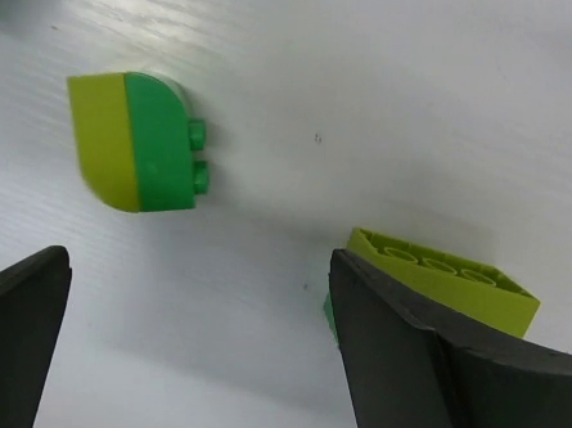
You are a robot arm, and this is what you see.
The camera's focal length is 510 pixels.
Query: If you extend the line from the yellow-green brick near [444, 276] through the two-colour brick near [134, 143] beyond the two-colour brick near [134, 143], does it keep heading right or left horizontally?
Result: Left.
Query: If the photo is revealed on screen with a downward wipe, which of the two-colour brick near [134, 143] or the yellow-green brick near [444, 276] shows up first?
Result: The two-colour brick.
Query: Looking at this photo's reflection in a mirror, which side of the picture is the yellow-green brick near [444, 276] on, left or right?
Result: Left.
